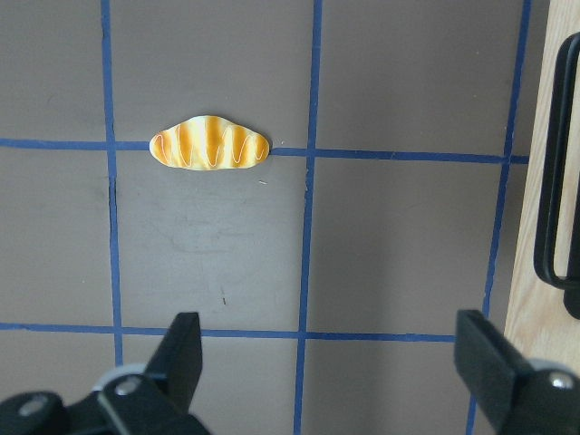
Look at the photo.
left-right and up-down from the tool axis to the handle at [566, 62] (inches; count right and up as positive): [7.0, 4.6]
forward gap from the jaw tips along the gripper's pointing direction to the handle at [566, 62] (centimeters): 17.5
